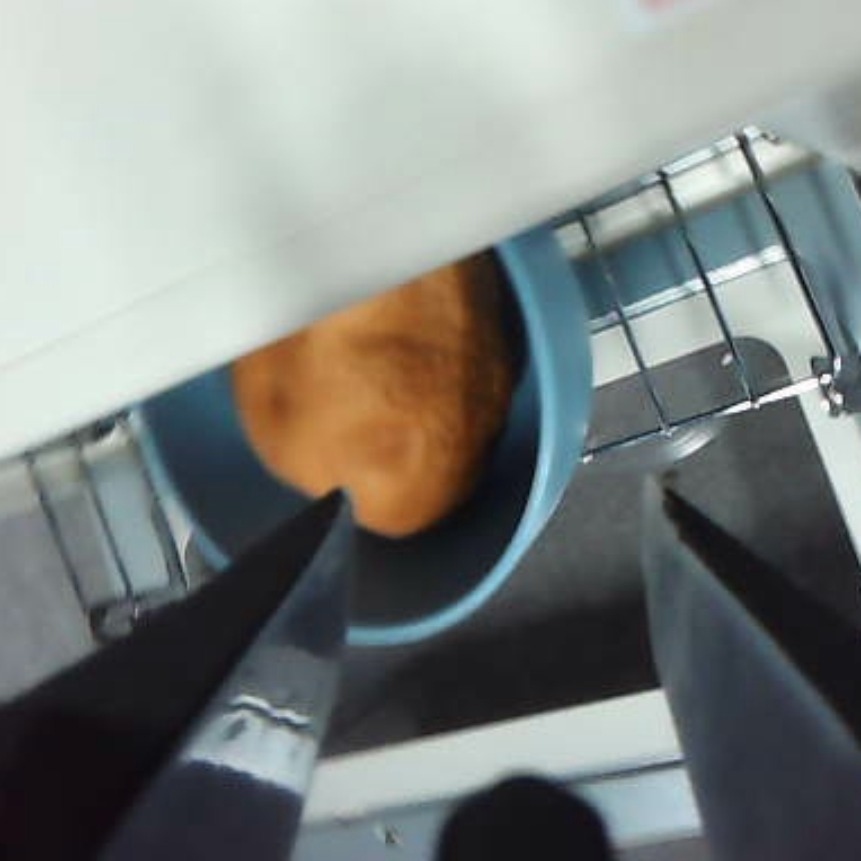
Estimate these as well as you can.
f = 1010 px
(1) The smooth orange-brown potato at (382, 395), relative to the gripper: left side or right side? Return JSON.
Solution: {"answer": "left"}
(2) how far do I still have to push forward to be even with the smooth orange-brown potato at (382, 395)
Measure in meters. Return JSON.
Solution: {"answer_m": 0.088}
